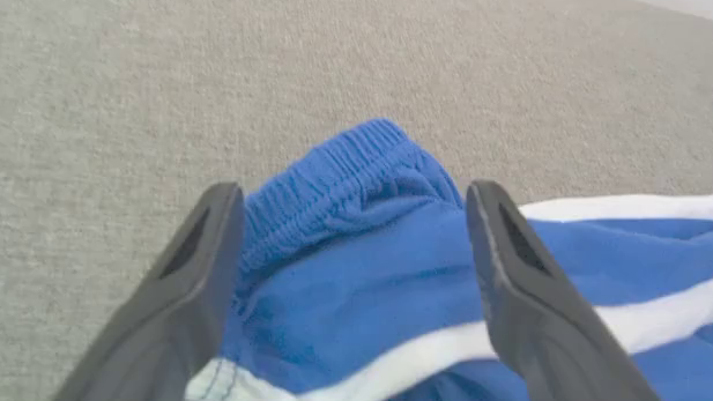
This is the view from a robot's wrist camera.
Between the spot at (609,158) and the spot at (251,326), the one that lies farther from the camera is the spot at (609,158).
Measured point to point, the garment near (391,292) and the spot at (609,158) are 0.174 m apart.
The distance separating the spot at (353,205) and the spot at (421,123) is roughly 0.106 m.
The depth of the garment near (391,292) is 0.153 m.
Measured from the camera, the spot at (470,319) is 0.149 m away.
